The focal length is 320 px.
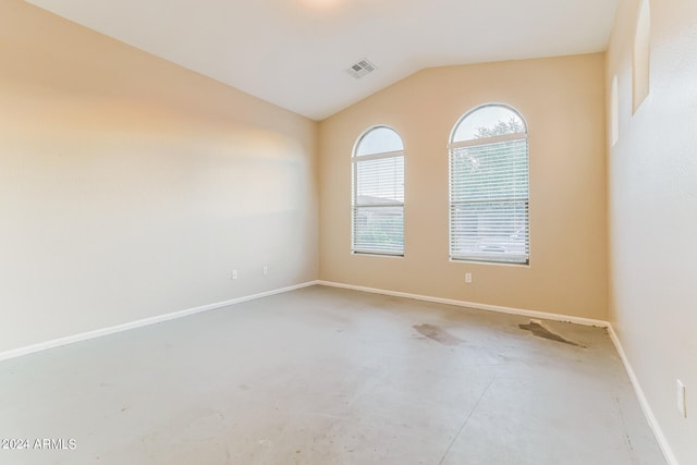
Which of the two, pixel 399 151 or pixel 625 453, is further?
pixel 399 151

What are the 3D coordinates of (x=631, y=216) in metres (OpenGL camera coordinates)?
(2.08, 0.12, -2.37)

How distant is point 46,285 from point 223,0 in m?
3.07

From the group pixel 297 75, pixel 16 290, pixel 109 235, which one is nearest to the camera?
pixel 16 290

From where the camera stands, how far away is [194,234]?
4.07 m

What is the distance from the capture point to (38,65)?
287 cm

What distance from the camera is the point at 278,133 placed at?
5.11 m

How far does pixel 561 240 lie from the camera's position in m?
3.72

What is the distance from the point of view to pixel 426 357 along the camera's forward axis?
2711 millimetres

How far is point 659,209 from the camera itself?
171cm

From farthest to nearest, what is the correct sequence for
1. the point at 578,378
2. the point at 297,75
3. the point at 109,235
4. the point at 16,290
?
the point at 297,75 > the point at 109,235 > the point at 16,290 > the point at 578,378

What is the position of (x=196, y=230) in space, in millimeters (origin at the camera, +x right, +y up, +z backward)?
(-1931, 28, -4090)

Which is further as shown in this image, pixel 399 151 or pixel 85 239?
pixel 399 151

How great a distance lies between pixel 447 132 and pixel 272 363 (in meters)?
3.64

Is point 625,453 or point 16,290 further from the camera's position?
point 16,290

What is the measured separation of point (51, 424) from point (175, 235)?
2359 millimetres

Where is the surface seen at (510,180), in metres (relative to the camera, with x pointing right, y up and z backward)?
(2.05, 0.66, -4.08)

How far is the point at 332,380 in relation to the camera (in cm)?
231

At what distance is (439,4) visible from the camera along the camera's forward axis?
3.13 metres

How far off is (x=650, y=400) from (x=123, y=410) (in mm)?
3072

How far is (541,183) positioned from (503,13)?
1.87 m

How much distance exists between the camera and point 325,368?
8.20 feet

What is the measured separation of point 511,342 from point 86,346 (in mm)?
3927
